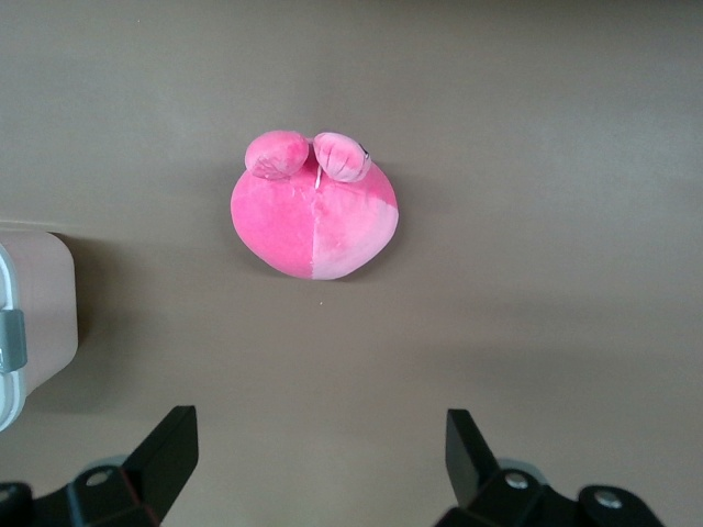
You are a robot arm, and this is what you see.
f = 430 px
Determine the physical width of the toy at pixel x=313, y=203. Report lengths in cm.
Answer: Approximately 18.4 cm
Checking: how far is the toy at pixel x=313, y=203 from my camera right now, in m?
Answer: Approximately 0.411 m
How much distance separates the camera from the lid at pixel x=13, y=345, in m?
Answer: Approximately 0.440 m
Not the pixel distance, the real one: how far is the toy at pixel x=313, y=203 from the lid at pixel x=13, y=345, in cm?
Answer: Approximately 34.9 cm
